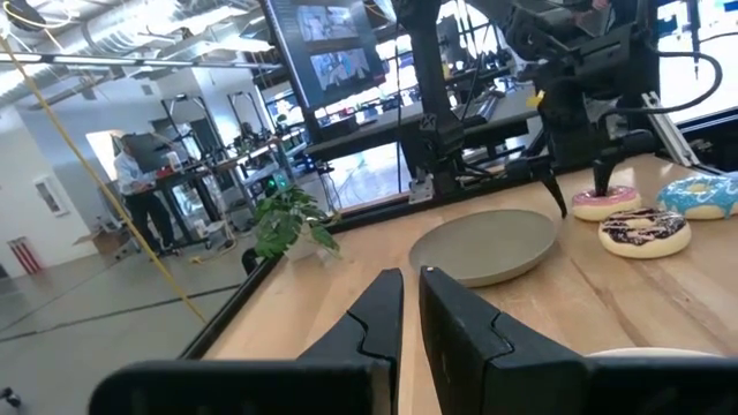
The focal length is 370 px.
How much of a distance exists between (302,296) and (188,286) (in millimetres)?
2969

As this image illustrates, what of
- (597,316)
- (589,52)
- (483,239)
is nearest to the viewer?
(597,316)

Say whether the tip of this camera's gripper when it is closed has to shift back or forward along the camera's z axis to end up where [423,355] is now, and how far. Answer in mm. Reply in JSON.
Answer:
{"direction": "forward", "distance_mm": 259}

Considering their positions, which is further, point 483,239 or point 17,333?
point 17,333

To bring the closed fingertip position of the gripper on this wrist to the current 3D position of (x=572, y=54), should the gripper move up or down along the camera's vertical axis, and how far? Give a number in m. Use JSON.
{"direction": "up", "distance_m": 0.207}

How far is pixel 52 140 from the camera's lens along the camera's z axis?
174.73 inches

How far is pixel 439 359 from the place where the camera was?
85 millimetres

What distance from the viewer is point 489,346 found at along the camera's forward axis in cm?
6.2

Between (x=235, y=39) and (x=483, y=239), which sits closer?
(x=483, y=239)

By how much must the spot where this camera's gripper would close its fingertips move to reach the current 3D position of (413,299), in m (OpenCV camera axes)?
(0.042, 0.092, 0.362)

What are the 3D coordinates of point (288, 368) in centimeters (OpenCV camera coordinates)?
(-0.8, 1.5, 3.6)

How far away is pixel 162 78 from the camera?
178.49 inches

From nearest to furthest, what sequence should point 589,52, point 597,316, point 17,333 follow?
1. point 597,316
2. point 589,52
3. point 17,333

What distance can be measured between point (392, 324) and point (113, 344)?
313.7 cm

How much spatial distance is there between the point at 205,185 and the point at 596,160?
4.169 metres

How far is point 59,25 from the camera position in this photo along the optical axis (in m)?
3.675

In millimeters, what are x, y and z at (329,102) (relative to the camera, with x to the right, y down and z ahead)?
(-153, -391, 1331)

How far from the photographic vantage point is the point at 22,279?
4665 millimetres

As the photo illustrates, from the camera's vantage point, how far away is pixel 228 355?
1.590 ft

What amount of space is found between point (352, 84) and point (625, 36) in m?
1.171

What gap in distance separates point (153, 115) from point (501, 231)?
5116 millimetres

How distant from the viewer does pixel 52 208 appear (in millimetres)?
4564

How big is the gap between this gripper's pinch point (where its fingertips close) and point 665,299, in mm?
342

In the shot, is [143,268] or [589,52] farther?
[143,268]

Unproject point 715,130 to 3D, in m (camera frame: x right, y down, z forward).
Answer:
(0.595, -0.140, 0.640)

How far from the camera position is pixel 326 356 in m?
0.059

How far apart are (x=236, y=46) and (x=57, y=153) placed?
8.317ft
